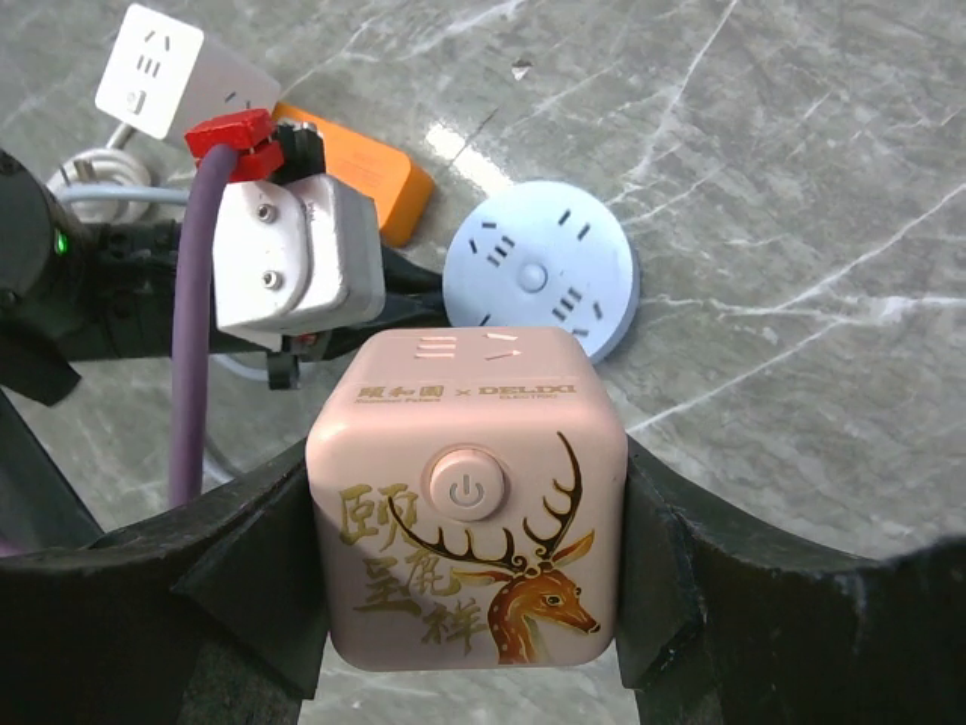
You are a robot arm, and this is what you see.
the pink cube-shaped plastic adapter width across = 53 millimetres
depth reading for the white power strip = 303 millimetres
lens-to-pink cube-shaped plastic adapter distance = 101 millimetres
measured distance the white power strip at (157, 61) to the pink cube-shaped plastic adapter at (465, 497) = 317 millimetres
